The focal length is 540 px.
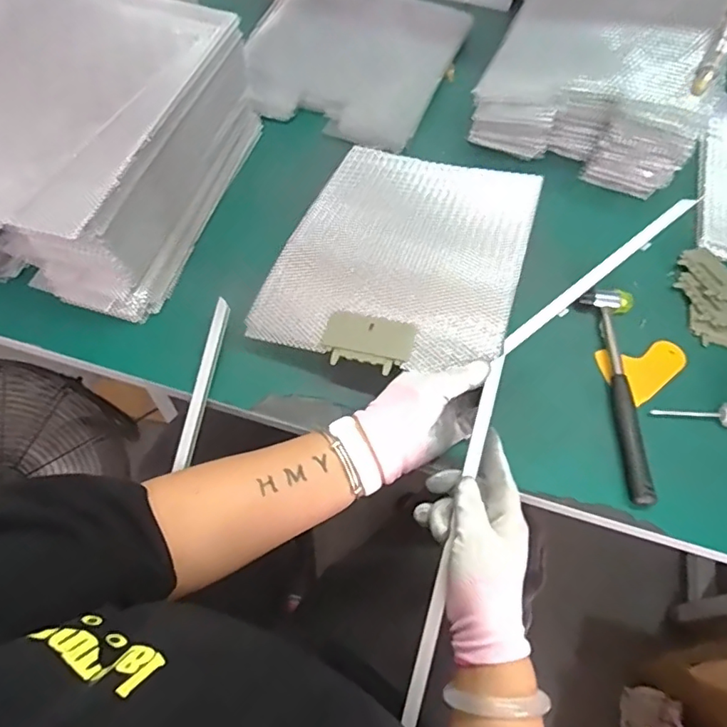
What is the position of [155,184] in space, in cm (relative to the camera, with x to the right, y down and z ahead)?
(-20.1, -17.3, 52.5)

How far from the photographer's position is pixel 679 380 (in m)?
0.58

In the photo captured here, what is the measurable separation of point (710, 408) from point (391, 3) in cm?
73.4

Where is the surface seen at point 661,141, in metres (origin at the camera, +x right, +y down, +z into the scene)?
(0.345, -0.257, 0.628)

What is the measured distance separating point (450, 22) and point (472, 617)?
809mm

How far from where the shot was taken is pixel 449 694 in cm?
40.1

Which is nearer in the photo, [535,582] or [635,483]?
[635,483]

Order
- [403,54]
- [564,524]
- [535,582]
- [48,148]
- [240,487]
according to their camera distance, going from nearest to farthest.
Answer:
[240,487] → [48,148] → [535,582] → [403,54] → [564,524]

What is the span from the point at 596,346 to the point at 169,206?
1.567 feet

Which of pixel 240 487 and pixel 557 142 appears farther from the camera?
pixel 557 142

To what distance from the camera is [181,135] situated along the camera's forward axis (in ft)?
1.80

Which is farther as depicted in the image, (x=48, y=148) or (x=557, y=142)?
(x=557, y=142)

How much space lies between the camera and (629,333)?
1.995 feet

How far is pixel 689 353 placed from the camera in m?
0.60

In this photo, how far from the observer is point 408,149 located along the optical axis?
0.71 meters

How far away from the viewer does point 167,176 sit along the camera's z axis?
54.1cm

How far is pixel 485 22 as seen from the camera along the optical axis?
0.91 m

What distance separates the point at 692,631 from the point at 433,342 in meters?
0.96

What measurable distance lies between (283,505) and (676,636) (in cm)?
104.9

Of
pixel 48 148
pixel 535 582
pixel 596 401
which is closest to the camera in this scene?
pixel 48 148

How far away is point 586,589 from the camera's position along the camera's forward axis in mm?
1226

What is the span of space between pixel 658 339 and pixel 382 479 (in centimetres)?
36.9

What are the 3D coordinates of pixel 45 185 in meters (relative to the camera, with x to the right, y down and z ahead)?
(-0.268, -0.150, 0.457)
